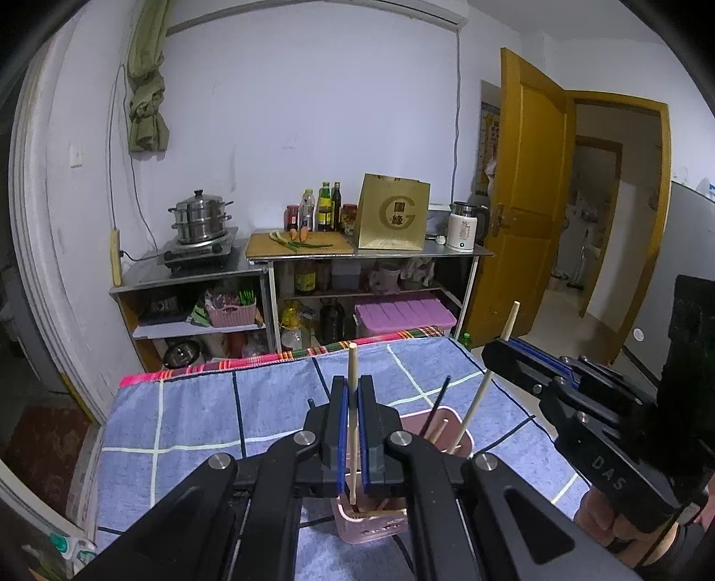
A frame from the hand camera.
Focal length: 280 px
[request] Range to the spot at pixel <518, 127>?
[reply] 103.6 centimetres
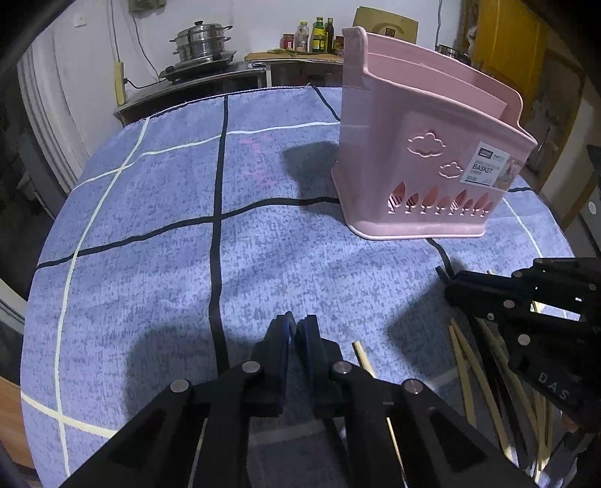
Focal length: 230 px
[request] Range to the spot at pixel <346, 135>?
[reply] 15.5 centimetres
